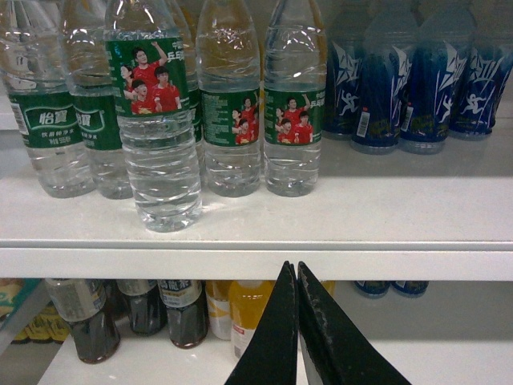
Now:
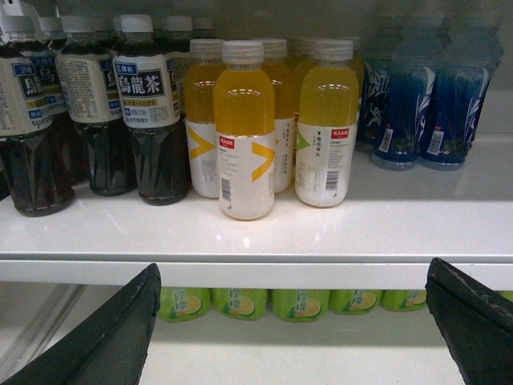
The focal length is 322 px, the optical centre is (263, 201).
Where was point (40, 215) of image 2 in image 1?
[97, 363]
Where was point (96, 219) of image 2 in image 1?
[140, 367]
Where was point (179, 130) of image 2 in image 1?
[201, 301]
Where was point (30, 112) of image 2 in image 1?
[95, 303]
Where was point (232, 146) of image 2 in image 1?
[242, 333]
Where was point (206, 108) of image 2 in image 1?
[223, 293]
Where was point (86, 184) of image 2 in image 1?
[127, 321]
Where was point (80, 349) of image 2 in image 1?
on the gripper
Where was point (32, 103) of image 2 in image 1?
[96, 296]
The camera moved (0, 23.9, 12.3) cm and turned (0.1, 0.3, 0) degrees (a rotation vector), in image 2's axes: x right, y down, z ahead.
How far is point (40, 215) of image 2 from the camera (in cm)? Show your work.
Same point in image 1: (97, 363)
Lens distortion: small
Corrected for the turn = (97, 363) rotated by (-0.1, -0.3, 0) degrees = (95, 364)
Disparity in y = 364 - 215 = 149 px
Pixels from centre = 364 - 201 = 163 px
Depth = (focal length · move down - pixels from centre · move ahead) / disparity = (322 · 23.9 - 163 · 12.3) / 149 = (7695.8 - 2004.9) / 149 = 5690.9 / 149 = 38.2 cm
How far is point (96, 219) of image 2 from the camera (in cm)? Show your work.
Same point in image 1: (140, 367)
Lens distortion: small
Corrected for the turn = (140, 367) rotated by (-0.1, -0.3, 0) degrees = (138, 368)
Disparity in y = 368 - 219 = 149 px
Pixels from centre = 368 - 201 = 167 px
Depth = (focal length · move down - pixels from centre · move ahead) / disparity = (322 · 23.9 - 167 · 12.3) / 149 = (7695.8 - 2054.1) / 149 = 5641.7 / 149 = 37.9 cm
